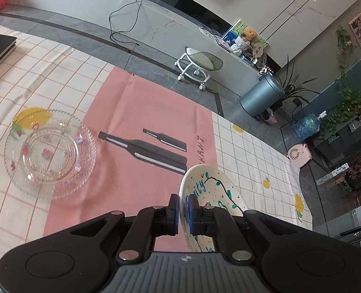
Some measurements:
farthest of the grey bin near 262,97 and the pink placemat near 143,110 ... the grey bin
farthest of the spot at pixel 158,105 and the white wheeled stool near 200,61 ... the white wheeled stool near 200,61
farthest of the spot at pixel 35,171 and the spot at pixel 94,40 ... the spot at pixel 94,40
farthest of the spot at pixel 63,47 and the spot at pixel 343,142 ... the spot at pixel 343,142
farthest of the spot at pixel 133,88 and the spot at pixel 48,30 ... the spot at pixel 48,30
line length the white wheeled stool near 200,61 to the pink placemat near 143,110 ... 39.2 inches
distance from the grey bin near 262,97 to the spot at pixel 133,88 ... 55.1 inches
